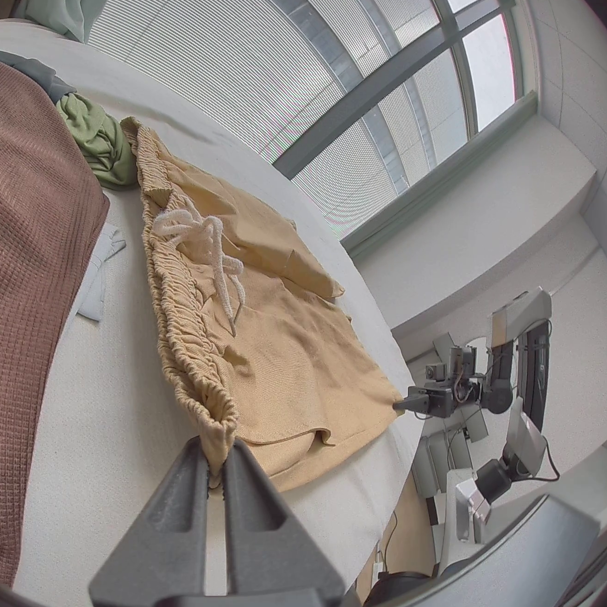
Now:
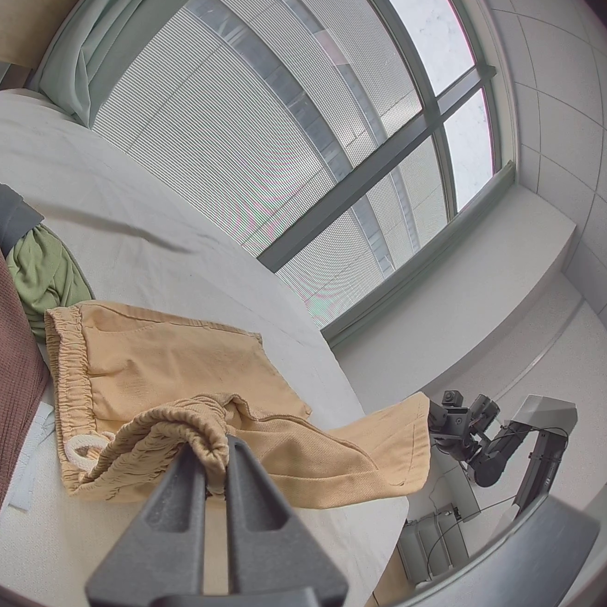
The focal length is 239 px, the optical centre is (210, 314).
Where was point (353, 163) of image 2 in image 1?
[364, 73]
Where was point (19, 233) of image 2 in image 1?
[62, 92]
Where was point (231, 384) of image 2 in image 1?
[272, 248]
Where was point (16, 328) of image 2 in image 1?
[73, 158]
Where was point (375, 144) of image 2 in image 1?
[388, 55]
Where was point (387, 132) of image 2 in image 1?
[402, 44]
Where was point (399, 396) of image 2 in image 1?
[414, 312]
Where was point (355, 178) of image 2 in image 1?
[367, 87]
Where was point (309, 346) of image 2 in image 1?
[331, 246]
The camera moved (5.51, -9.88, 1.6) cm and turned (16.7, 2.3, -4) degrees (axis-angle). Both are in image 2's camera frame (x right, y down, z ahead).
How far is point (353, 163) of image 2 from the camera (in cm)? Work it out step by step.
Match in image 1: (364, 73)
Lens distortion: too large to triangulate
Estimated depth ≈ 115.9 cm
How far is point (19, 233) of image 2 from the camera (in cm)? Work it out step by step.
Match in image 1: (62, 92)
Lens distortion: too large to triangulate
Estimated depth ≈ 20.1 cm
